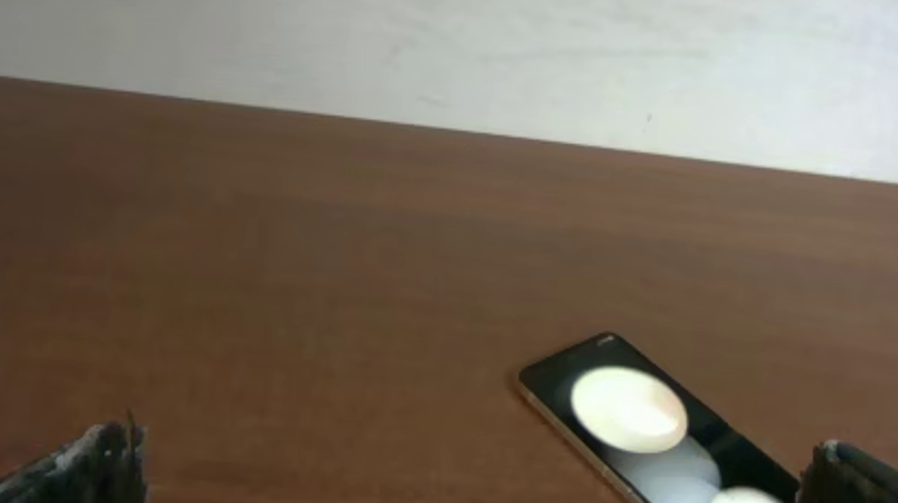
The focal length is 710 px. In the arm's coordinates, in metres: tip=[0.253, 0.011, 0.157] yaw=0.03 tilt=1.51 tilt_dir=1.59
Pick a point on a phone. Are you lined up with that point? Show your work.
Phone: pixel (698, 482)
Going straight down, the gripper lands: below the image
Error right in the image ≈ 0.114 m
Error up in the image ≈ 0.153 m
Image right, in the arm's axes = (cos(yaw), sin(yaw)) = (cos(0.03), sin(0.03)) = (1.000, 0.030)
Image up, in the arm's axes = (-sin(yaw), cos(yaw)) = (-0.030, 1.000)
Move = error right · image right + error up · image up = 0.114 · (1.000, 0.030) + 0.153 · (-0.030, 1.000) = (0.109, 0.156) m
Target = tip + move = (0.253, 0.011) + (0.109, 0.156) = (0.362, 0.167) m
Distance to move = √(0.109² + 0.156²) = 0.190 m
Lined up (within 0.02 m)? 0.190 ≥ 0.02, so no
